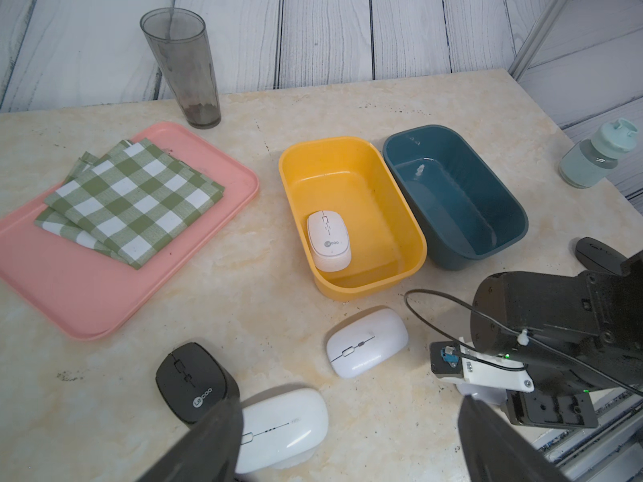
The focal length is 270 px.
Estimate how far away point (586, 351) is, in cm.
16.8
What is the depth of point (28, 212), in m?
0.350
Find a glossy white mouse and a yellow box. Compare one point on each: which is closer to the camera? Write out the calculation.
Glossy white mouse: pixel (327, 229), depth: about 38.4 cm
Yellow box: pixel (335, 174), depth: about 46.9 cm
Depths: 38.4 < 46.9
Answer: glossy white mouse
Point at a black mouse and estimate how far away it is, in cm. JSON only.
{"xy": [193, 380], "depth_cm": 28.4}
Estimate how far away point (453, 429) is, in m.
0.324
